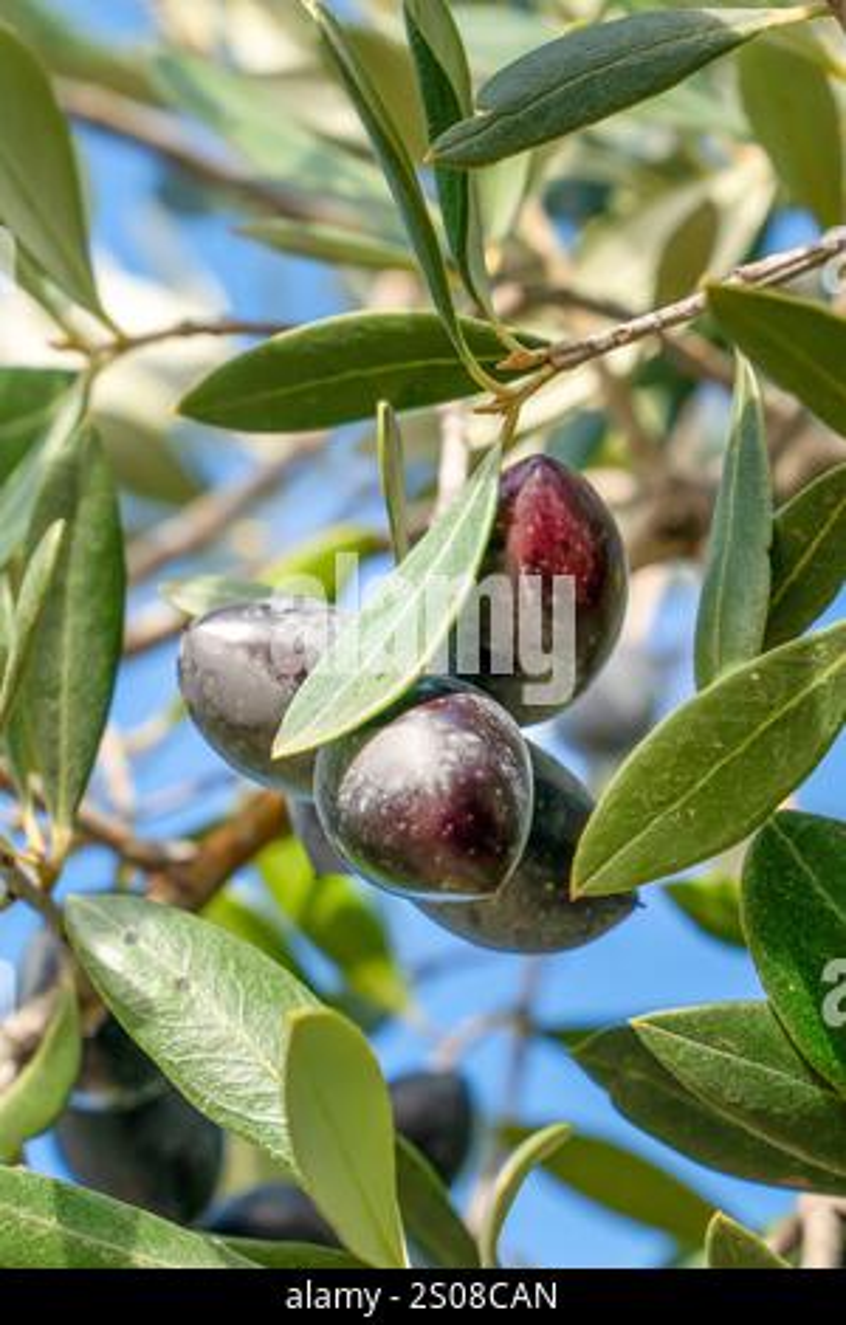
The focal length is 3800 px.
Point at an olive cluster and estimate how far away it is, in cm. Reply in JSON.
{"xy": [446, 734], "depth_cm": 31.1}
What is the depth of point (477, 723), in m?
0.312
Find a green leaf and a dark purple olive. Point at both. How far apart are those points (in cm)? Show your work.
Green leaf: pixel (342, 373), depth: about 35.4 cm
Dark purple olive: pixel (531, 587), depth: about 33.0 cm
Gap in the image plane: about 2.7 cm
Depth gap = 35.4 - 33.0 = 2.4 cm
Total distance = sqrt(gap in the image plane^2 + depth gap^2) = sqrt(2.7^2 + 2.4^2) = 3.6 cm
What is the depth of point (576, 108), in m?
0.319
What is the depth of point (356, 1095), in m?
0.306
